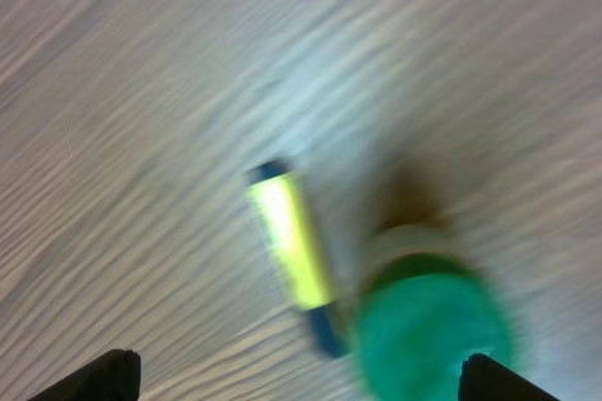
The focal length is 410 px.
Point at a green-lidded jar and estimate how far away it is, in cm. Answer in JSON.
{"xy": [432, 321], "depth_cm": 15.3}
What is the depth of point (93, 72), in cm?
23.9
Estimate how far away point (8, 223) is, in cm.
27.1
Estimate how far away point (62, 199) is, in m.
0.260
